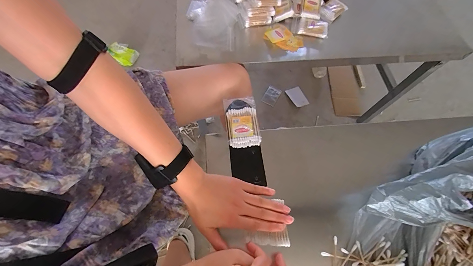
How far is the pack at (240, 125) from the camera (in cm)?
42.6
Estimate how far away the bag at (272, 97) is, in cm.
104.0
